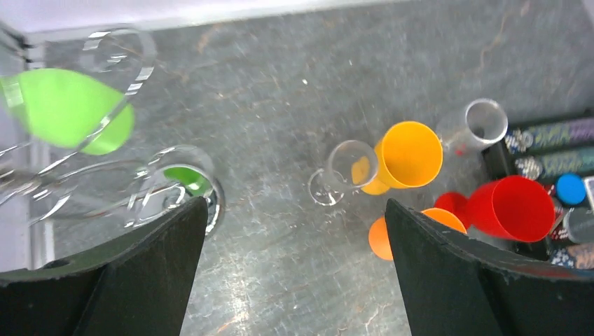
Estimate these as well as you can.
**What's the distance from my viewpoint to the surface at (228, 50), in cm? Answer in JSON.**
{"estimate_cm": 57}

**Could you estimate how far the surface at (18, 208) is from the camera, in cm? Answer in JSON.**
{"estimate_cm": 51}

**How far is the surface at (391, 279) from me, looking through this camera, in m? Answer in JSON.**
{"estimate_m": 0.51}

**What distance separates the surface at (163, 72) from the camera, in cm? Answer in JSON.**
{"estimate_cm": 56}

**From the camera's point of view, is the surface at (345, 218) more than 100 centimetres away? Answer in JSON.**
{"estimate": false}

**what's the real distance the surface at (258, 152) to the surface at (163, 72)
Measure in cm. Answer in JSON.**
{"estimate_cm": 23}

